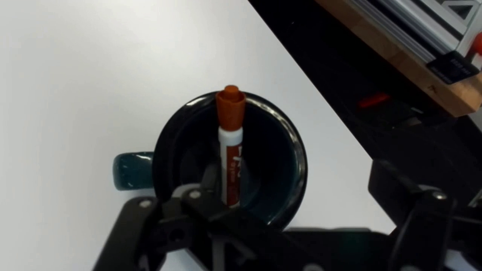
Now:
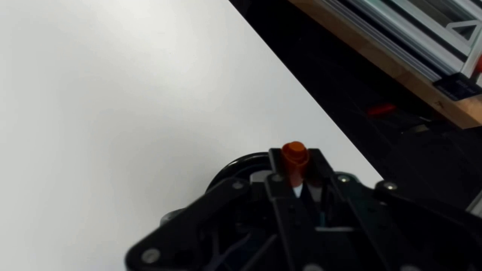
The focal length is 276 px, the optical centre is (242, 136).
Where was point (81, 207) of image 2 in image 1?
[38, 163]
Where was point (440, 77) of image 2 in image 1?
[434, 57]
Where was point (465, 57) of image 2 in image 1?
[461, 36]
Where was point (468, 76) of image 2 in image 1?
[463, 55]
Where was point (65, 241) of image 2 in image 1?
[17, 199]
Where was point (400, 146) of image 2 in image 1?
[390, 153]
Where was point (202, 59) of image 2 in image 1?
[186, 18]
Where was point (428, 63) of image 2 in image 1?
[423, 42]
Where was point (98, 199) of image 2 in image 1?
[58, 156]
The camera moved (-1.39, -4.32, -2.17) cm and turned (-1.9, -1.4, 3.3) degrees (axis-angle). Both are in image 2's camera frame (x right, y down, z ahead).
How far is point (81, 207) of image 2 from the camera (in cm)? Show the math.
In image 1: (38, 163)
Lens distortion: small
Corrected for the turn = (38, 163) rotated by (1.9, 1.4, -3.3) degrees = (50, 165)
Parallax in y = 165 - 207 = -42 px
Pixels from centre = 165 - 136 = 29 px
Depth = (focal length * move down - pixels from centre * move ahead) / parallax = (276 * (-4.32) - 29 * (-2.17)) / (-42) = (-1192.32 - (-62.93)) / (-42) = -1129.39 / (-42) = 26.9 cm
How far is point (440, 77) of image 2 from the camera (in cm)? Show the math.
In image 1: (434, 57)
Lens distortion: small
Corrected for the turn = (434, 57) rotated by (1.9, 1.4, -3.3) degrees = (441, 34)
Parallax in y = 34 - 77 = -43 px
Pixels from centre = 34 - 136 = -102 px
Depth = (focal length * move down - pixels from centre * move ahead) / parallax = (276 * (-4.32) - (-102) * (-2.17)) / (-43) = (-1192.32 - 221.34) / (-43) = -1413.66 / (-43) = 32.9 cm
